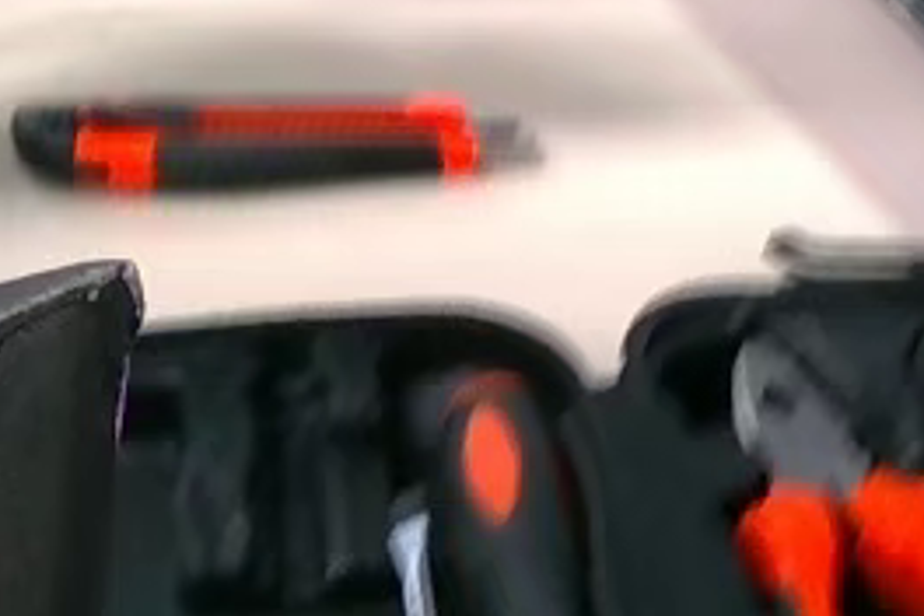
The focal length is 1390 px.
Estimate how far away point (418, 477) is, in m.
0.29
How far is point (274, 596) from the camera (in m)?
0.27
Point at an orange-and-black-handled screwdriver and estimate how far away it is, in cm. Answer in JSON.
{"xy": [155, 141], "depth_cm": 40.1}
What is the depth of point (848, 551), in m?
0.28
